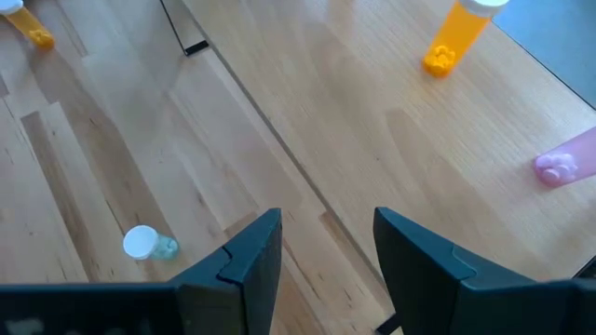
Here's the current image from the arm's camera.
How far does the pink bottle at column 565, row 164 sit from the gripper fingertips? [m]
0.165 m

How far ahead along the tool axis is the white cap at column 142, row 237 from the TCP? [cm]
11.9 cm

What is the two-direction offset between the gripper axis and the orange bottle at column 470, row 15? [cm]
8.2 cm right, then 7.7 cm up

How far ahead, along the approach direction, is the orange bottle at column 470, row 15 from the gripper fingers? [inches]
3.5 in

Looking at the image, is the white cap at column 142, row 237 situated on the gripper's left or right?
Left

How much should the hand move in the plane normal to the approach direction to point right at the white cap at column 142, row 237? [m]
0.146 m left, then 0.088 m down

